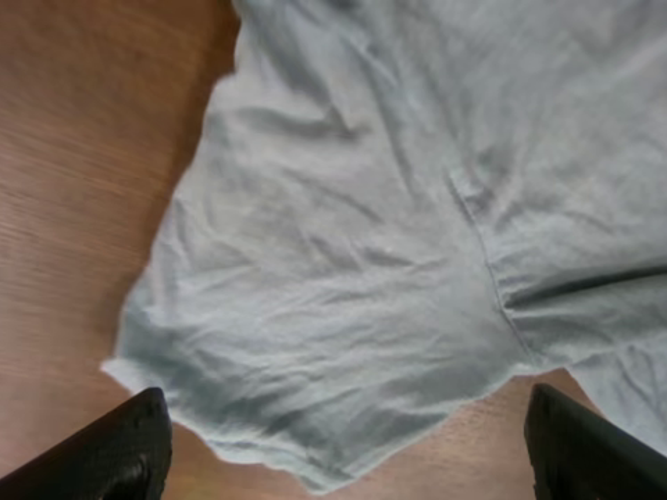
the depth at the point at x=305, y=364 in meters? 0.219 m
Which one is more distant from the lens: the point at x=425, y=221 or the point at x=261, y=454? the point at x=261, y=454
Less than 0.5 m between the lens and the point at x=598, y=282? Reply YES or NO. YES
What depth would a depth sensor at the camera report for the point at x=231, y=407 in meters? 0.219 m
Depth comparison between the point at x=516, y=420 and the point at x=15, y=152: which is farther? the point at x=516, y=420
